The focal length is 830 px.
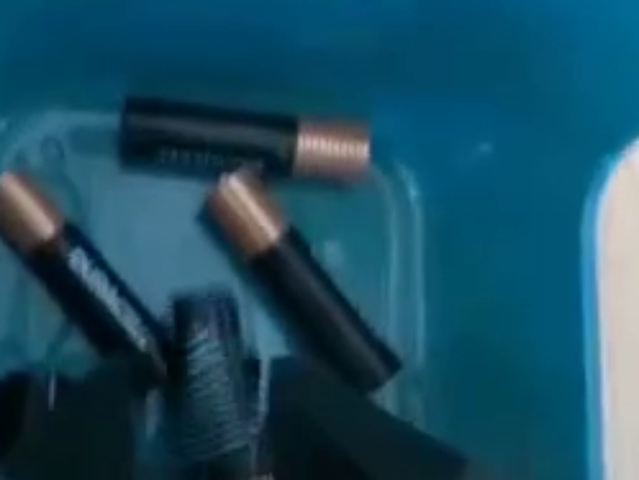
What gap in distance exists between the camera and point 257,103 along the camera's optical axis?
0.500 feet

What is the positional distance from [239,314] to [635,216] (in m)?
0.082

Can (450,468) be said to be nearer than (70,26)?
Yes

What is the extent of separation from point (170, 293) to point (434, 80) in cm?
5.7

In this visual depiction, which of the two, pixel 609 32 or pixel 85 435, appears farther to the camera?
pixel 609 32

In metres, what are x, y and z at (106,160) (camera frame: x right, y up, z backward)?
(-0.038, 0.014, -0.146)

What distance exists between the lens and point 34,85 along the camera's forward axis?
5.47 inches

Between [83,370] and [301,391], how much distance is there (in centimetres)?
5.4

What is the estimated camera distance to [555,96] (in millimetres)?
137

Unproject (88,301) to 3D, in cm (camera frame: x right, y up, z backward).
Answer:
(-3.8, -1.0, -13.2)

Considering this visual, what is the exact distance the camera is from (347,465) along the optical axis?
0.080m

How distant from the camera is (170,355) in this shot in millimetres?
135

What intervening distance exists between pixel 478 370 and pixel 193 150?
6.0 cm

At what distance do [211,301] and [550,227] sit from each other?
0.053 metres

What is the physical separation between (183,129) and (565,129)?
60 mm

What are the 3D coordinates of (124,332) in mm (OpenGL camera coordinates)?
(-32, -15, -132)

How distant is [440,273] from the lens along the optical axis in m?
0.155

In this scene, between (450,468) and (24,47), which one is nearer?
(450,468)

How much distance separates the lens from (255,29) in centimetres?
13.6

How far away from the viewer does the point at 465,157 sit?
0.153 m

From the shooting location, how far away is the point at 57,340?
0.441ft
